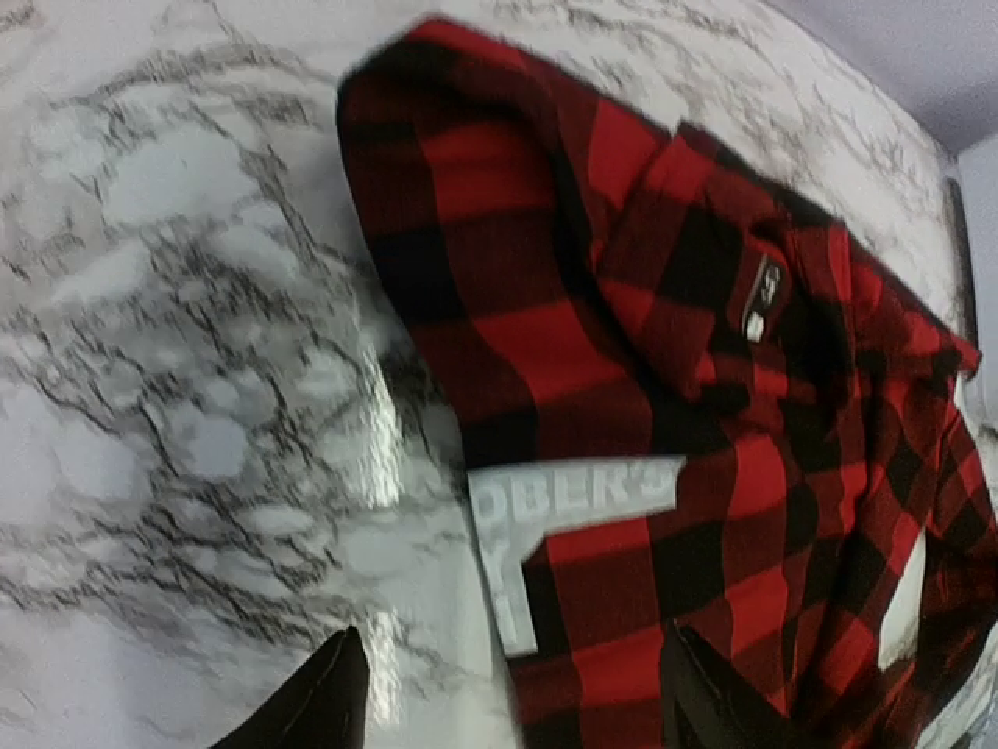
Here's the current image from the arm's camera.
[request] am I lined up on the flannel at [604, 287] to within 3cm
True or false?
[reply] false
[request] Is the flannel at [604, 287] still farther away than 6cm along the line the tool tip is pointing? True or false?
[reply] true
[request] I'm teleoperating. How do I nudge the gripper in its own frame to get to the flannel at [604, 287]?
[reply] 3.1cm to the right, 4.5cm up, 10.8cm forward
